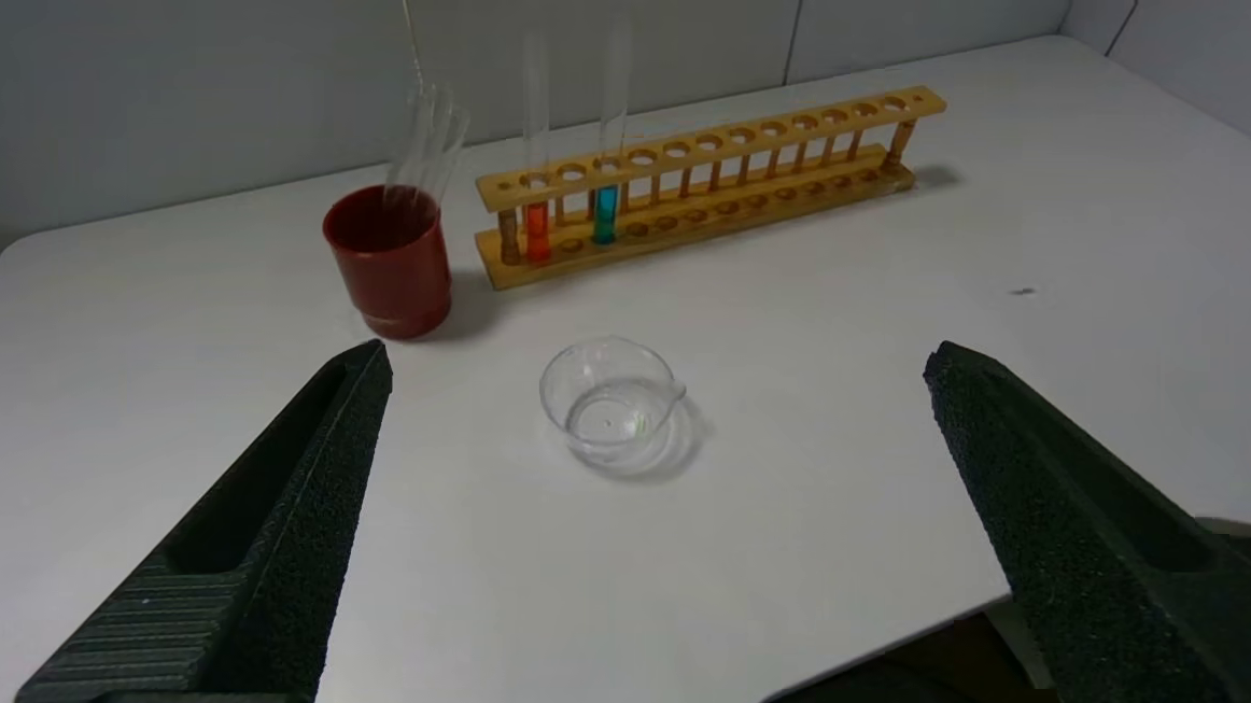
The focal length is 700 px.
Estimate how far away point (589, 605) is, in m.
0.396
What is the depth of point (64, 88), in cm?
54.6
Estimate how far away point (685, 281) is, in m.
0.563
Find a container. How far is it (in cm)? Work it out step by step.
Position in the image: (612, 404)
Opposite edges: (544, 374), (668, 423)
Apparent span = √((668 − 544)² + (423 − 374)²) = 133 px
Physical span ≈ 9.1 cm
Distance from the camera = focal length × physical span ÷ apparent span = 700 × 9.1 ÷ 133 = 47.9 cm
